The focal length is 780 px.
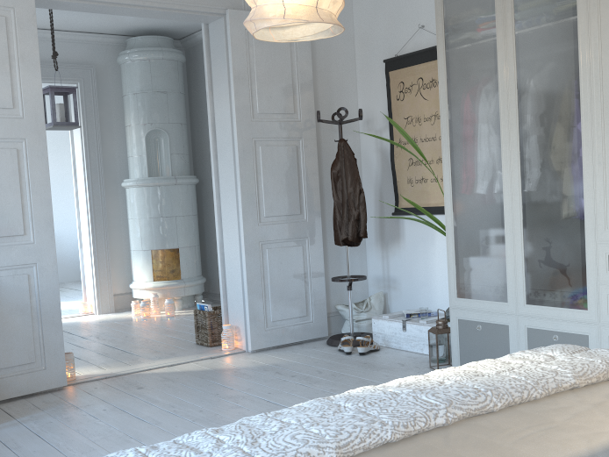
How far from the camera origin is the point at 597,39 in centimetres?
345

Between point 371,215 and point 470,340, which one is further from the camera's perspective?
point 371,215

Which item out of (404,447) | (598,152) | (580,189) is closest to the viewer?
(404,447)

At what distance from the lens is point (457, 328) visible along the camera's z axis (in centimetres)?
428

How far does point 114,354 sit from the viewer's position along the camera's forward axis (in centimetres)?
567

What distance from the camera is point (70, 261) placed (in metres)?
11.8

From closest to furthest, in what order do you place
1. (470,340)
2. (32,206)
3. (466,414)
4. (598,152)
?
(466,414) < (598,152) < (470,340) < (32,206)

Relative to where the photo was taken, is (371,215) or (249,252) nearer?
(249,252)

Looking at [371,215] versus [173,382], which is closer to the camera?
[173,382]

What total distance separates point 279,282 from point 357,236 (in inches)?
25.4

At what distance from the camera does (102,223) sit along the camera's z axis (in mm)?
7935

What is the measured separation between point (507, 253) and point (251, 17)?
2.06 metres

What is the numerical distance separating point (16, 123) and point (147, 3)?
1.17 m

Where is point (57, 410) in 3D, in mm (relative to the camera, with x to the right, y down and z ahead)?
(-1318, 975, 4162)

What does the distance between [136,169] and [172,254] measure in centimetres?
92

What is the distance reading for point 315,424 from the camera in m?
1.52

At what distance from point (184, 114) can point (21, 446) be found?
4.93m

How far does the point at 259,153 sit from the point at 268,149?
75 mm

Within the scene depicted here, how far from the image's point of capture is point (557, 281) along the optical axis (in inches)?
224

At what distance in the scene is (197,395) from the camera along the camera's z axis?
14.1ft

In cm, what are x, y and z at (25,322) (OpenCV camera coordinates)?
(-160, 54, 449)

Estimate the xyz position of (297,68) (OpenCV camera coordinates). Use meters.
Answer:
(-0.05, -1.14, 5.61)

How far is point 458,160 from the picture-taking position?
6.86 metres
